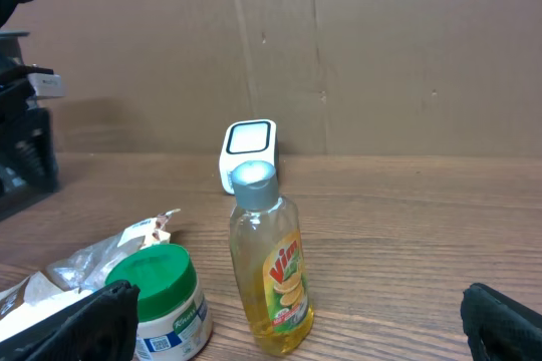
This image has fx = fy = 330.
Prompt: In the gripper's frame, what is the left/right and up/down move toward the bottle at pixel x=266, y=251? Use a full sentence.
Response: The gripper should go 29 mm to the left and 69 mm down.

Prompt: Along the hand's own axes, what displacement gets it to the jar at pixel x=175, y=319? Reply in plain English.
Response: 103 mm to the left, 133 mm down and 111 mm forward in the gripper frame.

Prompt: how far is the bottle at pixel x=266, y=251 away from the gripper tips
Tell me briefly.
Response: The gap is 136 mm.

